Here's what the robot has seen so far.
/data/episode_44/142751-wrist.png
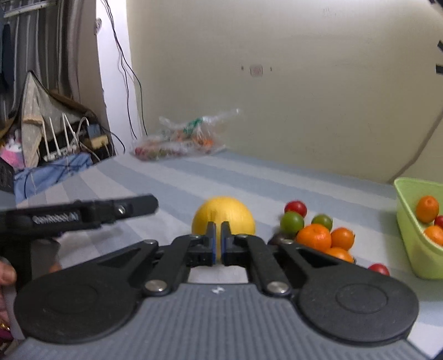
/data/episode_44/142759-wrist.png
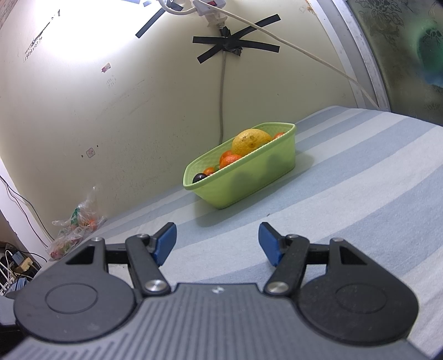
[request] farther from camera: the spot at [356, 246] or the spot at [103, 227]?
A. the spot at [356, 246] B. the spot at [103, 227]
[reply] B
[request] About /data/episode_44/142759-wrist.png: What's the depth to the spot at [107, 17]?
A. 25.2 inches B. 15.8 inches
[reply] B
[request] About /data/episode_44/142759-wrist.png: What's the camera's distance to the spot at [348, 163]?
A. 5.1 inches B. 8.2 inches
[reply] B
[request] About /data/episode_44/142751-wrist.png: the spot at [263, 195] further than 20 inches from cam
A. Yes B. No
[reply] B
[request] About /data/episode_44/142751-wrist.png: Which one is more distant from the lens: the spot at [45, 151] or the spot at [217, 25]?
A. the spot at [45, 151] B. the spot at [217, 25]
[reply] A
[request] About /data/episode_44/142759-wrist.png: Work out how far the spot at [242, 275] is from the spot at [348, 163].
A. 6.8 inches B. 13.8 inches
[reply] A
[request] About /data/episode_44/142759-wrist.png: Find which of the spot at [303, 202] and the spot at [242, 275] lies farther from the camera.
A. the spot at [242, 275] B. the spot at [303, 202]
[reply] B
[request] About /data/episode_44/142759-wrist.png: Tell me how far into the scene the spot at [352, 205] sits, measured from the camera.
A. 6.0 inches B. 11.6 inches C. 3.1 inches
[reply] A
